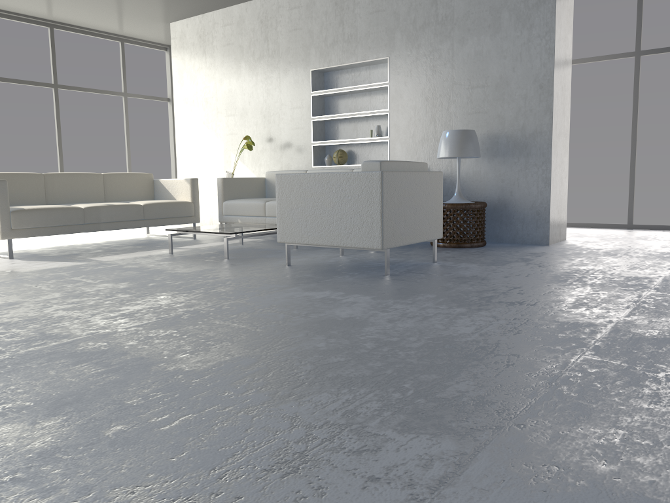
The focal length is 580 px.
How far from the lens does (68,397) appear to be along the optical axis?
4.92 feet

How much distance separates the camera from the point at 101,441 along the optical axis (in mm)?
1238

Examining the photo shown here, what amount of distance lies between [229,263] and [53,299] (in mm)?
1312

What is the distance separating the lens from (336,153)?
5916 millimetres

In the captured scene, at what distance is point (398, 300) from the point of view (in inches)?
103

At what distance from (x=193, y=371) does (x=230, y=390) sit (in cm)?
21

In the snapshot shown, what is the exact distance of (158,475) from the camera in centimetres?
109

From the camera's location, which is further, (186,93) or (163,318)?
(186,93)

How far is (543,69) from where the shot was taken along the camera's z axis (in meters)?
4.56

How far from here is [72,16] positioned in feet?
22.3

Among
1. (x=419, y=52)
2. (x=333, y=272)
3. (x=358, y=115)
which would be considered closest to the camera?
(x=333, y=272)

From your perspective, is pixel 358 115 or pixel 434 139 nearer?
pixel 434 139

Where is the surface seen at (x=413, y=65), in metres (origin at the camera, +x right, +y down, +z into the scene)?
(0.70, -1.67, 5.23)

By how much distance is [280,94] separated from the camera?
6200mm

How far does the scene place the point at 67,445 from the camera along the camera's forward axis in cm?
122

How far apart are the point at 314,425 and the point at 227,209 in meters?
4.54

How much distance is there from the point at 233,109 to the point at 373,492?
20.0 feet

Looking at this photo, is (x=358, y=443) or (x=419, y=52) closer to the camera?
(x=358, y=443)

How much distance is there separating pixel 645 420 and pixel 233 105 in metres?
6.01

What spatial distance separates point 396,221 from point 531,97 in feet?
6.78

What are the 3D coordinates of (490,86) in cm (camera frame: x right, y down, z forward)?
(129, -137, 483)

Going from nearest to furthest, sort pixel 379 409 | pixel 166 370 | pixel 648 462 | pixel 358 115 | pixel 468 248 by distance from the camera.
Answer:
1. pixel 648 462
2. pixel 379 409
3. pixel 166 370
4. pixel 468 248
5. pixel 358 115

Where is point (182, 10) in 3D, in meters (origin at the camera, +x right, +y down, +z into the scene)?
(-1.73, -2.75, 6.61)
